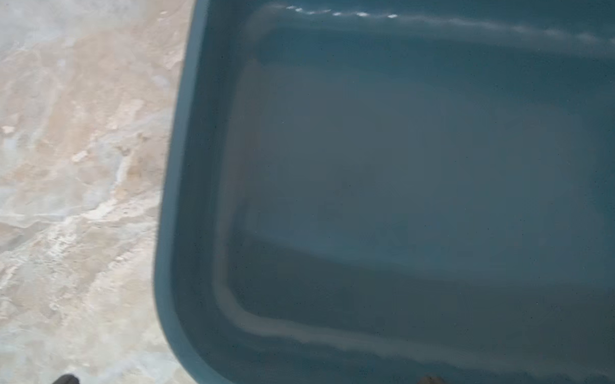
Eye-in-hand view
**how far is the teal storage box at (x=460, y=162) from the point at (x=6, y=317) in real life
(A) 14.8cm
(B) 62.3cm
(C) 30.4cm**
(C) 30.4cm

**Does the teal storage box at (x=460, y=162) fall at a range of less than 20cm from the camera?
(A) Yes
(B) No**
(B) No

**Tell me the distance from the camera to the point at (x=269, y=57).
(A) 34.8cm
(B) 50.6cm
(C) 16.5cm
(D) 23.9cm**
(D) 23.9cm

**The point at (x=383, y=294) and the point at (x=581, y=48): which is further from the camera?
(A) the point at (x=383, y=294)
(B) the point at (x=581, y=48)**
(B) the point at (x=581, y=48)

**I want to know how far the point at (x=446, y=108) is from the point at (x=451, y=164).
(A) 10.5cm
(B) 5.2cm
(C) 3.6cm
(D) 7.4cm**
(C) 3.6cm

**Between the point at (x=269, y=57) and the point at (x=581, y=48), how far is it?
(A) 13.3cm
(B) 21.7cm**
(B) 21.7cm

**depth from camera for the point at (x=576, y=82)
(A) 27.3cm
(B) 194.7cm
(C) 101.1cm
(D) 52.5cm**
(A) 27.3cm

